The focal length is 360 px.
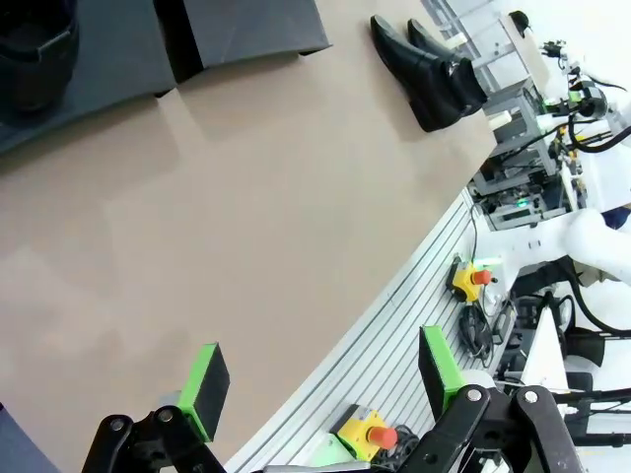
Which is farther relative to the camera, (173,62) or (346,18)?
(346,18)

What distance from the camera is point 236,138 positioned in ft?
1.339

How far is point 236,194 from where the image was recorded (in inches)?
15.65

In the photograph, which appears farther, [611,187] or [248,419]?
[611,187]

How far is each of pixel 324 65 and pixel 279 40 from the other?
0.159m

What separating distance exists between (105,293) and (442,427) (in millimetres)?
308

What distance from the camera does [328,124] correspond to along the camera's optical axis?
0.513 m

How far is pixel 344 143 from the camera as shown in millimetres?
526

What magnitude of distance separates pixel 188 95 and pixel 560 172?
2.563 m

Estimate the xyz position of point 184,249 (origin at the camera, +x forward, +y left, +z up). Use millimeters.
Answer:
(348, 134, -8)

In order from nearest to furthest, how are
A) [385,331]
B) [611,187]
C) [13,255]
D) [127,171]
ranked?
1. [13,255]
2. [127,171]
3. [385,331]
4. [611,187]

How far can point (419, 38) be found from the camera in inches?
28.20

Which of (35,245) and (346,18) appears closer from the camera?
(35,245)

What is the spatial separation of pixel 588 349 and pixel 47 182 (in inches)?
118.00

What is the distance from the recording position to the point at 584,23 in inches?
85.61

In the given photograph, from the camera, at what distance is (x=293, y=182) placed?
452 millimetres

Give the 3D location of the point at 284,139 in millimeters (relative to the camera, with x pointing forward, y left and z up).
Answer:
(455, 42, 134)

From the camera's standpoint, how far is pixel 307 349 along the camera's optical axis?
419 millimetres

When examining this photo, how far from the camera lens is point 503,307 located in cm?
105.8

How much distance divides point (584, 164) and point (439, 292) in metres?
2.383

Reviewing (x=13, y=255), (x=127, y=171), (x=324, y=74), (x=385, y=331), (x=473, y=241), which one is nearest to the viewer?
(x=13, y=255)

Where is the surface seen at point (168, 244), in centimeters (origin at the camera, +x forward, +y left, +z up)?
(33.8, 14.8, -0.3)

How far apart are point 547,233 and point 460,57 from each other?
48.8 cm
